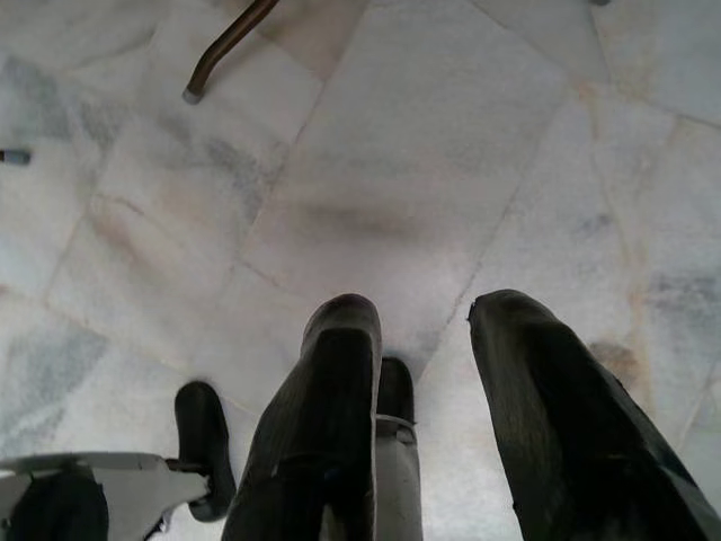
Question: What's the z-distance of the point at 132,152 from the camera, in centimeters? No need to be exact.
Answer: Roughly 72 centimeters.

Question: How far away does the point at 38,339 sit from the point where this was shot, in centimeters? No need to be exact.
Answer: 72 centimeters from the camera.

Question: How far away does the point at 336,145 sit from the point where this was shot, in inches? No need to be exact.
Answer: Estimated at 26 inches.

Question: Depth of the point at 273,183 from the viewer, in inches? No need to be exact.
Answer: The camera is 27 inches from the point at 273,183.

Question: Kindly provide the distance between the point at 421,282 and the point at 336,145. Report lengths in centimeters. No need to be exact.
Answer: About 24 centimeters apart.

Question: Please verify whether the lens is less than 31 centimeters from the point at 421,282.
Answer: No.

